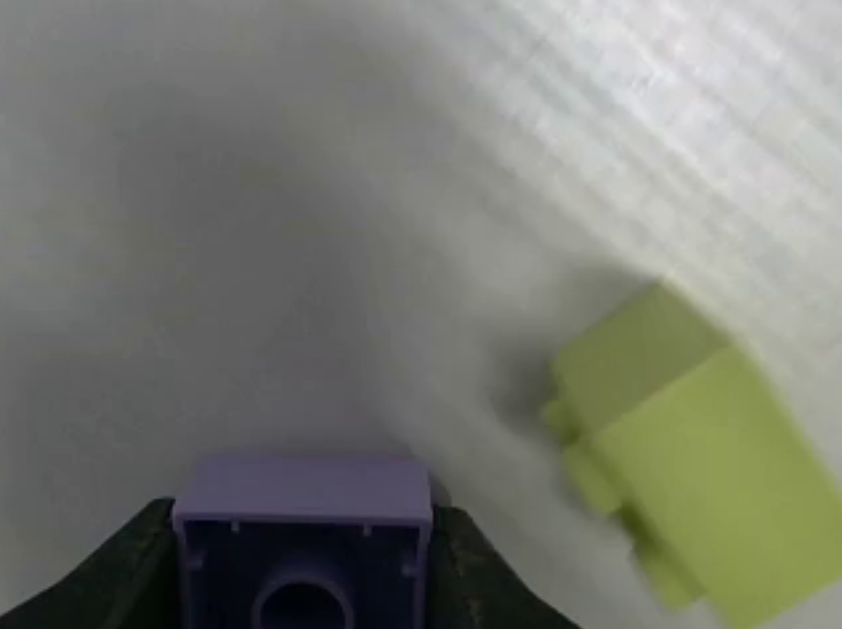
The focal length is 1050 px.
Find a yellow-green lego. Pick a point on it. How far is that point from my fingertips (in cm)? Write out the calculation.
Where the fingertips would meet: pixel (309, 528), depth ≈ 14.9 cm
Yellow-green lego: pixel (681, 447), depth ≈ 11.6 cm
Forward = object depth − fingertip depth = 11.6 − 14.9 = -3.3 cm
Right of the fingertips ≈ 4.2 cm
Down from the fingertips ≈ -1.3 cm
Distance = √(forward² + right² + down²) = √((-3.3)² + 4.2² + (-1.3)²) = 5.5 cm
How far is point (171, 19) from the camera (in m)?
0.132
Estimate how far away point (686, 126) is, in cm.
13.4
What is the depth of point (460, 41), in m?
0.132
